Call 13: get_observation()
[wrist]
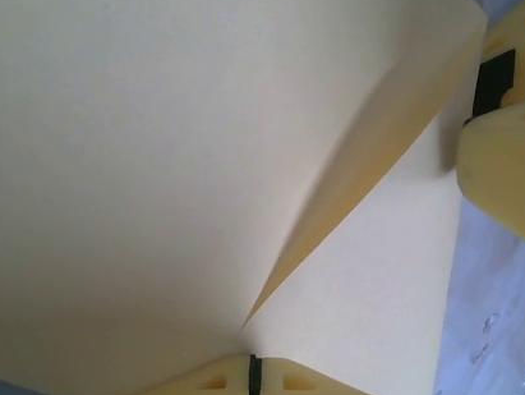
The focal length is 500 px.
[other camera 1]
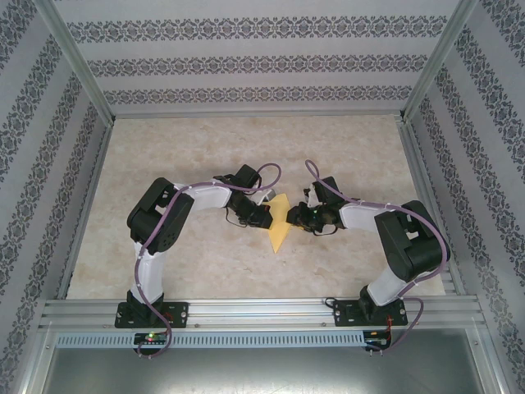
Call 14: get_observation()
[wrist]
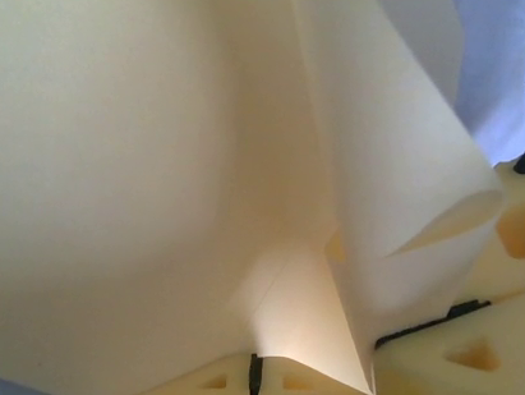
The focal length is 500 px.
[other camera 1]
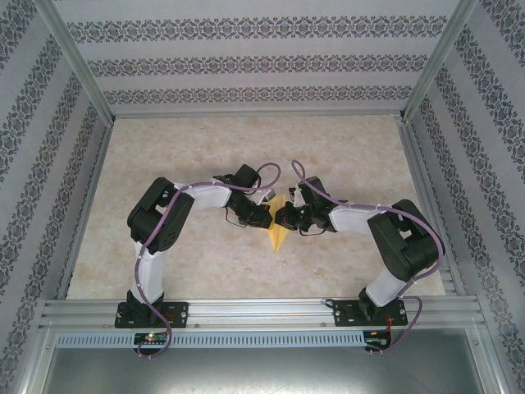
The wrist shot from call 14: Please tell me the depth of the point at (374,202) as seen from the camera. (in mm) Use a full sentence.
The point at (374,202) lies at roughly 61 mm from the camera.

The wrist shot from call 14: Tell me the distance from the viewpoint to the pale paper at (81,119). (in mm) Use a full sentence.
The z-distance from the camera to the pale paper at (81,119) is 61 mm.

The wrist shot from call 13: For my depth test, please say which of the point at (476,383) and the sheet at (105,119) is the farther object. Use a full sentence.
Between the point at (476,383) and the sheet at (105,119), the greater distance from the camera belongs to the point at (476,383).

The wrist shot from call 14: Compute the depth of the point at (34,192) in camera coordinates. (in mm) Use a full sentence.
Measured from the camera, the point at (34,192) is 60 mm away.

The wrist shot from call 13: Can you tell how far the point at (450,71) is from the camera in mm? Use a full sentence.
The camera sees the point at (450,71) at a depth of 111 mm.

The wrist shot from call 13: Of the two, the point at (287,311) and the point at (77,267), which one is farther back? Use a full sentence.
In terms of distance to the camera, between the point at (287,311) and the point at (77,267) the larger belongs to the point at (287,311).

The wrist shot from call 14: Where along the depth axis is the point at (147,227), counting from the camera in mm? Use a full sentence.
The camera is separated from the point at (147,227) by 72 mm.

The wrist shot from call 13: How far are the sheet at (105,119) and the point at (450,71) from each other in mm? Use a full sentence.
Going straight from the sheet at (105,119) to the point at (450,71) covers 79 mm.

